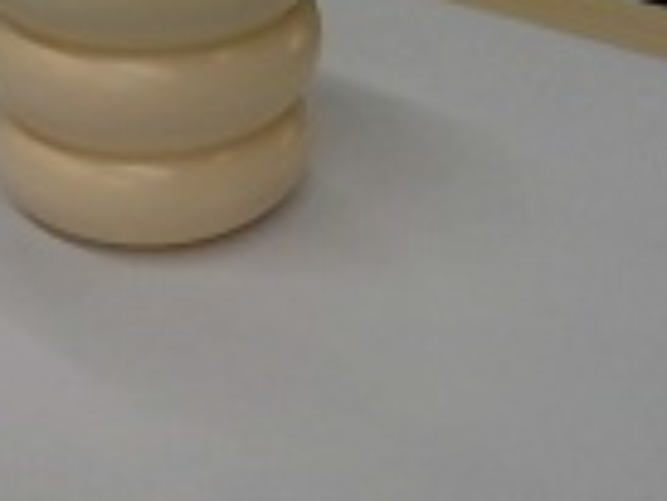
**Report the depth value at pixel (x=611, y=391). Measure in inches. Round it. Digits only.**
11

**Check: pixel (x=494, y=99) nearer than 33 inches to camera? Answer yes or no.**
Yes.

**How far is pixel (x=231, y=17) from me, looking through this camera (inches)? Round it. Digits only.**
11

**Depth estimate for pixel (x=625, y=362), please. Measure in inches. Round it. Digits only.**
12

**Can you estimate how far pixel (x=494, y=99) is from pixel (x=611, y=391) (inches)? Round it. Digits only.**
6

